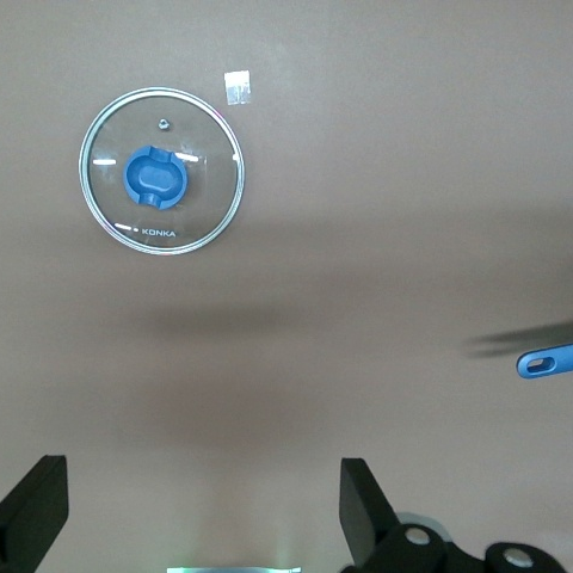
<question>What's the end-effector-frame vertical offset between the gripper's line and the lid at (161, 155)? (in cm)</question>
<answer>up: 16.8 centimeters</answer>
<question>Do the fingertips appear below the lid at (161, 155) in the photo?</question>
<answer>yes</answer>
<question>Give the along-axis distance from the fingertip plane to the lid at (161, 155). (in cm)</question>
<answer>around 30.0 centimeters</answer>
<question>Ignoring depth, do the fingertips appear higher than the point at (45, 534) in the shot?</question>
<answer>yes</answer>
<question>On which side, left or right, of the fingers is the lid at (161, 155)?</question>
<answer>left</answer>
